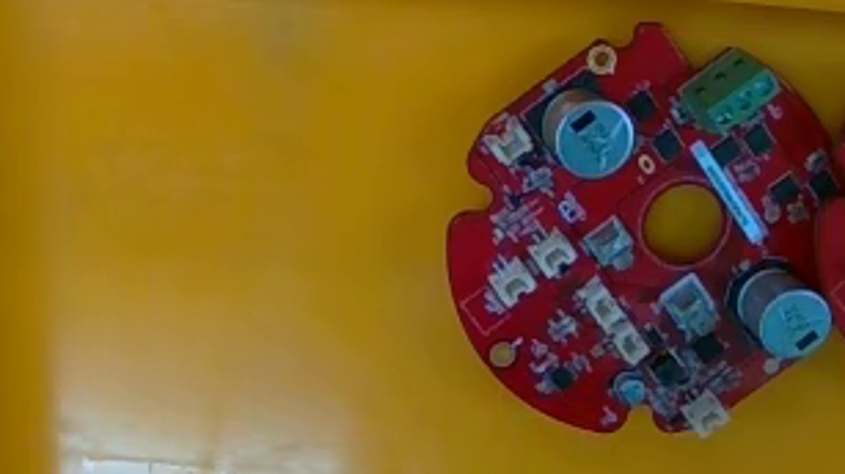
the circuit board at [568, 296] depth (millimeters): 242
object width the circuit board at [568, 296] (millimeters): 80
